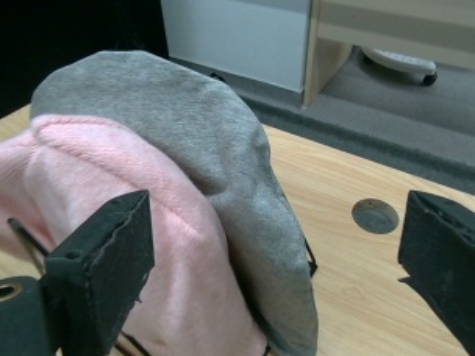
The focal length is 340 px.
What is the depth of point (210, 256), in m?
0.170
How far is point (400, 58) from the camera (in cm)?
164.1
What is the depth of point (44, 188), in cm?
15.1
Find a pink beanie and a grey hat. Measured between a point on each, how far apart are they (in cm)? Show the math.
Pink beanie: pixel (42, 180), depth ≈ 14.9 cm
Grey hat: pixel (183, 110), depth ≈ 16.6 cm
Offset across the image ≈ 6.9 cm
Depth offset = 16.6 - 14.9 = 1.7 cm
Distance = √(offset across the image² + depth offset²) = √(6.9² + 1.7²) = 7.1 cm
